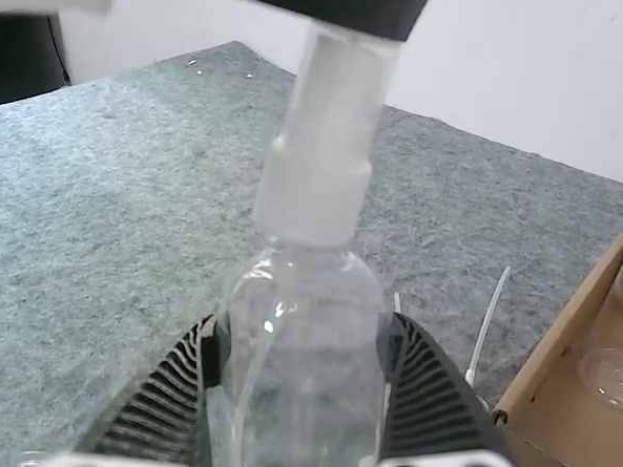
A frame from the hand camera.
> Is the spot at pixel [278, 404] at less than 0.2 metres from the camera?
yep
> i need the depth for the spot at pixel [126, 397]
about 9 centimetres
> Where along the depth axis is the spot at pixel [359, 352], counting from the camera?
about 12 centimetres
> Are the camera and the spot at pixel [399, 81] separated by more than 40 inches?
nope
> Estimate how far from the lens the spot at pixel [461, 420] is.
about 9 centimetres
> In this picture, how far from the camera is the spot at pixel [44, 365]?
about 32 centimetres
